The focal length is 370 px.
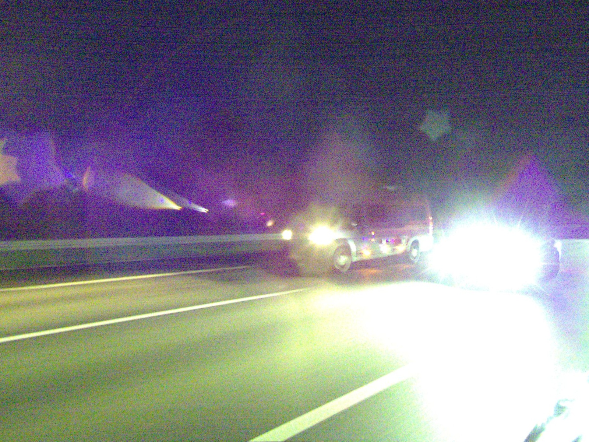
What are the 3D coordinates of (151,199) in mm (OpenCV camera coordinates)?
(-9692, -1377, 24262)

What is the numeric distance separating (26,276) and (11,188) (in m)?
12.2

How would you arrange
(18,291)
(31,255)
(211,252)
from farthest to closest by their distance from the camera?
1. (211,252)
2. (31,255)
3. (18,291)

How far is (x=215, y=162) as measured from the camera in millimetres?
21751

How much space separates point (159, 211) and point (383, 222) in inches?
514

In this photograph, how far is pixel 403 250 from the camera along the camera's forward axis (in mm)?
12836

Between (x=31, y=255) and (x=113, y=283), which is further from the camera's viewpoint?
(x=31, y=255)

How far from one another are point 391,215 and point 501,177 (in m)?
42.4

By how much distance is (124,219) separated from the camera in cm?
1684

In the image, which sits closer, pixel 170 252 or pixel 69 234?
pixel 69 234

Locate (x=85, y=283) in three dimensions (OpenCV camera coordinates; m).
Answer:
(-4.88, 1.41, 8.29)

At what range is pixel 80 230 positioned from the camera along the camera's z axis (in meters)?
15.3

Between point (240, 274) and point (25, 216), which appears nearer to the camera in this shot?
point (240, 274)

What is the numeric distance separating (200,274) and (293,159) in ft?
83.1

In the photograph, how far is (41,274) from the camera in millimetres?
9457

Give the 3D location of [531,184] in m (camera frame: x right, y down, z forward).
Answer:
(34.22, -5.06, 54.84)

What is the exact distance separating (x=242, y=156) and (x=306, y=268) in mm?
14743

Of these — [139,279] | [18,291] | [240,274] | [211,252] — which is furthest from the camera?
[211,252]

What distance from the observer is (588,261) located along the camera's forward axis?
46.1 feet

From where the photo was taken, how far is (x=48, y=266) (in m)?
11.2

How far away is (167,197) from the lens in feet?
62.6

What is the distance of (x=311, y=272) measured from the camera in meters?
10.4

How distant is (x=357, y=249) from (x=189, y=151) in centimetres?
1511
